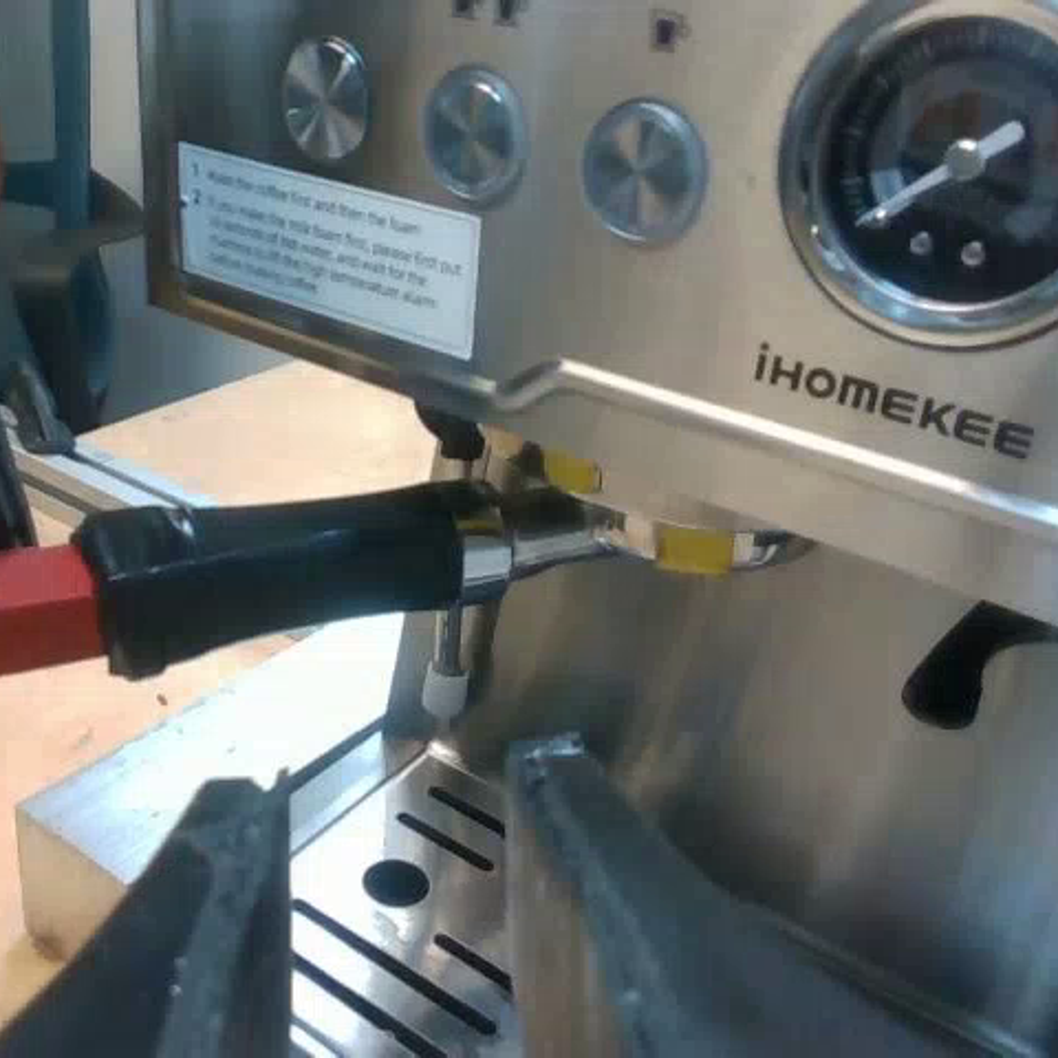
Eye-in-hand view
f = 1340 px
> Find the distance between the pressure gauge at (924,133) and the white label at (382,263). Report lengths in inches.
approx. 3.7 inches
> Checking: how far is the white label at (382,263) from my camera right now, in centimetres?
approx. 23.8 centimetres
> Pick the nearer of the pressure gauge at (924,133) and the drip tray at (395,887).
the pressure gauge
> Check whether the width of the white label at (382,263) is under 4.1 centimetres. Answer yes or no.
yes
